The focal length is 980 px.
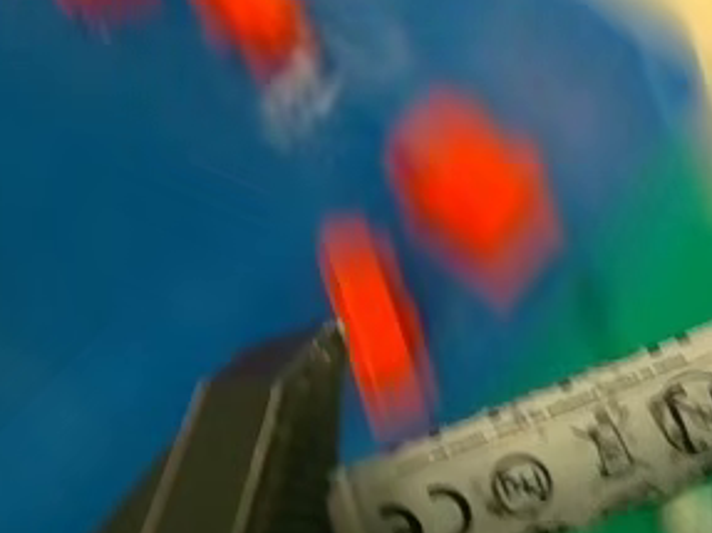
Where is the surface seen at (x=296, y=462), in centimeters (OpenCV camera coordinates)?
(-0.5, 1.6, 8.0)

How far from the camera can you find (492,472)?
88 millimetres

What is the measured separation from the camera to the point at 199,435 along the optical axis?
77 millimetres

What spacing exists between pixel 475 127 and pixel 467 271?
0.114ft

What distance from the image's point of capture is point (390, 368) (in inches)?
7.72

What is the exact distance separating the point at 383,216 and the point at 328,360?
0.12 meters

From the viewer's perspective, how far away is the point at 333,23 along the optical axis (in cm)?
23.1

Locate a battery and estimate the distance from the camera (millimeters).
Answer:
[569, 457], 89 millimeters

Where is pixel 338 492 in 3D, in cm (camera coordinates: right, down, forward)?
(-0.1, 2.1, 8.9)

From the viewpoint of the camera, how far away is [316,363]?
0.302 ft

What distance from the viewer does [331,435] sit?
3.73 inches

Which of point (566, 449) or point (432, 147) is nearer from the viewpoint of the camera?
point (566, 449)

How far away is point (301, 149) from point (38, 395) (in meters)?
0.08

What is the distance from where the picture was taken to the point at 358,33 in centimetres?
23.0

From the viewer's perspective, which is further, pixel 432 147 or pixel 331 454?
pixel 432 147

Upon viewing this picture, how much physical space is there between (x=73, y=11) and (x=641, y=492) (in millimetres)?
186

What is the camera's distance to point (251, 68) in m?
0.23
